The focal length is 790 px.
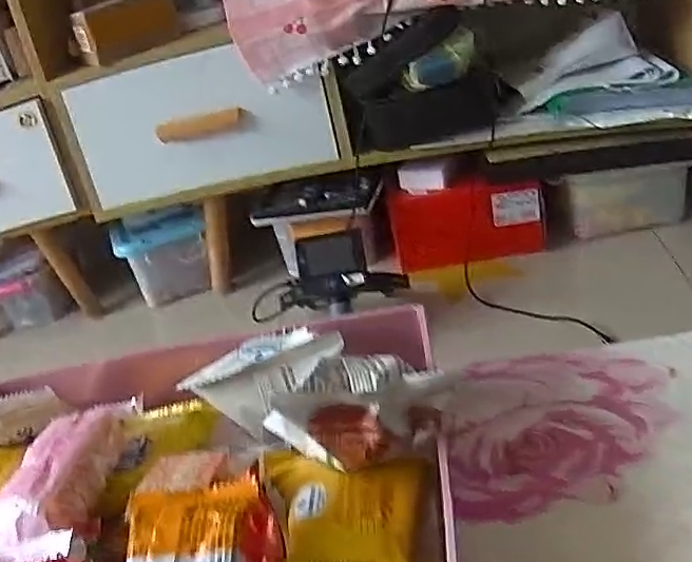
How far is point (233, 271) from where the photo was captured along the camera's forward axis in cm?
127.6

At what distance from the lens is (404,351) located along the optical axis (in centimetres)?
39.9

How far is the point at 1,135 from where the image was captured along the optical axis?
107.7 centimetres

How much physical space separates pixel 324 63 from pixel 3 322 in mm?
733

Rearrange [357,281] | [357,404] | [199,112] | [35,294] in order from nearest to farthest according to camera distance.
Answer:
[357,404] < [357,281] < [199,112] < [35,294]

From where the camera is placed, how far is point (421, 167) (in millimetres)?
1148

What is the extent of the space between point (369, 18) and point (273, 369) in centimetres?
77.5

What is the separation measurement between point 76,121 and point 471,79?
21.72 inches

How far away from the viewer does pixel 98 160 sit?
1.107 m

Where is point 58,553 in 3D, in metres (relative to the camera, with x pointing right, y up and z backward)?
(-0.112, -0.102, -0.277)

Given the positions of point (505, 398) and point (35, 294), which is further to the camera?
point (35, 294)

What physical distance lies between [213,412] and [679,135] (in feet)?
3.087

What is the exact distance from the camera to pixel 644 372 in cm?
38.8

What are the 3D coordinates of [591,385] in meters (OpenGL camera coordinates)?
(0.125, -0.050, -0.385)

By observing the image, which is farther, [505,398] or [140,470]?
[505,398]

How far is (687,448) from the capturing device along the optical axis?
332mm

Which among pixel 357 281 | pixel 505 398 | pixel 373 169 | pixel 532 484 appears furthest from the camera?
pixel 373 169

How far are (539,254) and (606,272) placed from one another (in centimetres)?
11.0

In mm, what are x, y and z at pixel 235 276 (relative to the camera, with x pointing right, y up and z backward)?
(-179, 9, -1283)

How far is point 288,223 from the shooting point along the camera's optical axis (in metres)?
1.151

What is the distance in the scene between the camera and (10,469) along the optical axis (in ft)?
1.117

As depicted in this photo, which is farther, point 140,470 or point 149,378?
point 149,378

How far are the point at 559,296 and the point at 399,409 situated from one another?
81.8 centimetres
